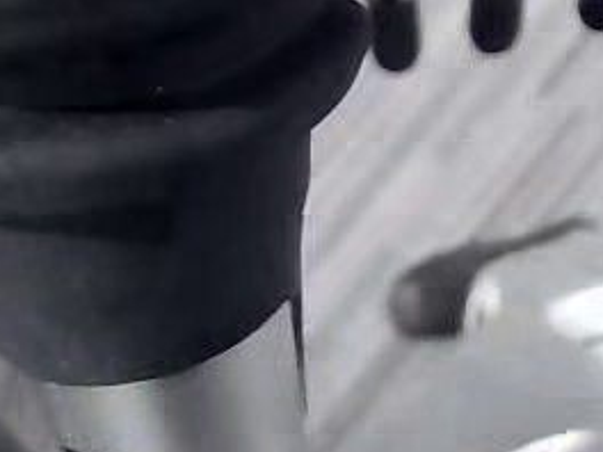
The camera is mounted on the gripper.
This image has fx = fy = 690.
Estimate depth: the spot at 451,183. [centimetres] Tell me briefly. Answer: Along the camera's viewing axis, the spot at 451,183 is 53.5 centimetres out.
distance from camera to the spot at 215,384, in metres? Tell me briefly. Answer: The range from the camera to the spot at 215,384 is 0.072 metres.
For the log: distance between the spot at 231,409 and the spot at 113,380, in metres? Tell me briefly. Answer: Straight-line distance, the spot at 231,409 to the spot at 113,380: 0.012 metres.
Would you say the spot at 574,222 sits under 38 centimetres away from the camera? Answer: No.
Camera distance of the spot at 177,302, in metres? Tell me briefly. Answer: The camera sees the spot at 177,302 at a depth of 0.065 metres.
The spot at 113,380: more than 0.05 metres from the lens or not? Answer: Yes.
